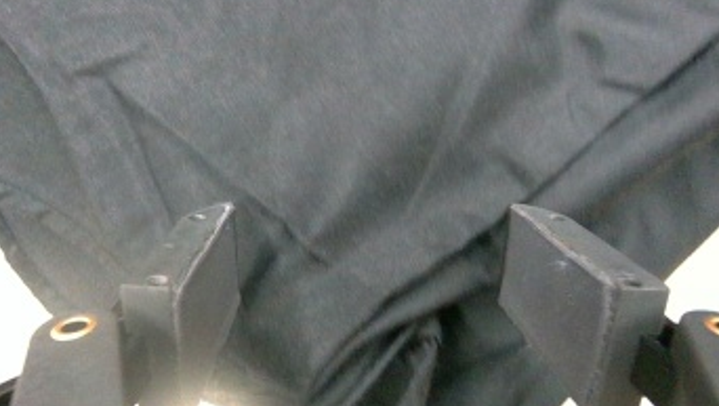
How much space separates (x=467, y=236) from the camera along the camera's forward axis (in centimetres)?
9.7

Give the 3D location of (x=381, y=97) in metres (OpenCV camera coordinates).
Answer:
(0.005, -0.023, 0.102)

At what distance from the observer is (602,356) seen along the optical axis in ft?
0.220

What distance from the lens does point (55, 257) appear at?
0.358 feet

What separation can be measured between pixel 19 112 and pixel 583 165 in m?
0.126

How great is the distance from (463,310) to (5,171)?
107 mm

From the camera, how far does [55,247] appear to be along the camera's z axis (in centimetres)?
10.8

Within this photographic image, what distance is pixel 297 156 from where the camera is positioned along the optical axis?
3.94 inches

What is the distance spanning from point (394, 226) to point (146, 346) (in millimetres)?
56

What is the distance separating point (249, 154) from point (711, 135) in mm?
102

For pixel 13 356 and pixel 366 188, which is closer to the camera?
pixel 366 188

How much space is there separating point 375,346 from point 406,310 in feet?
0.034

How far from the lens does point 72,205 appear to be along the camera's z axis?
97mm

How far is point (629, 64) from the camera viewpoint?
0.104 metres

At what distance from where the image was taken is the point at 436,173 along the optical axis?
102 mm

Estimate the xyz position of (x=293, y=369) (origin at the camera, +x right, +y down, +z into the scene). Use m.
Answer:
(-0.014, 0.035, 0.096)

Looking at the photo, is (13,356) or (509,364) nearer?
(509,364)

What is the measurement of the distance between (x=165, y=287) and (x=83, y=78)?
66 mm

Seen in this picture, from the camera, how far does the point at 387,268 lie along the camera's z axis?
0.097m

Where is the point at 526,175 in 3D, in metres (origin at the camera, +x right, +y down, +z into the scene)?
(0.035, -0.006, 0.099)
